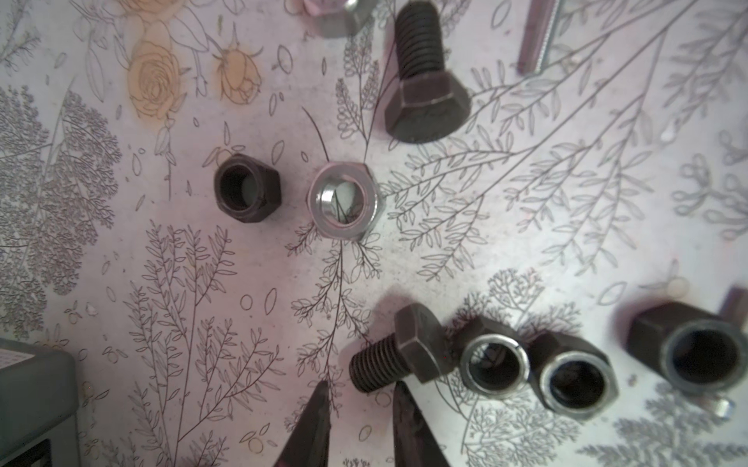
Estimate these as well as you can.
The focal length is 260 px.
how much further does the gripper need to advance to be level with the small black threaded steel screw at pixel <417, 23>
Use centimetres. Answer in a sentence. Ignoring sideways offset, the small black threaded steel screw at pixel <417, 23> is ahead of the fingertips along the gripper's axis by 2.7 cm.
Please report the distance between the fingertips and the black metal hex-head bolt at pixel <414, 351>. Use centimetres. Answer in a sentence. From the end effector fingertips to the black metal hex-head bolt at pixel <414, 351> it is 3.1 cm.
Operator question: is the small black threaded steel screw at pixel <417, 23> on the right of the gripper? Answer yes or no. yes
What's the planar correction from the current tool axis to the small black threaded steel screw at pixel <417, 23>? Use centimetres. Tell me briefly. Go 1.4 cm to the right and 10.6 cm up.
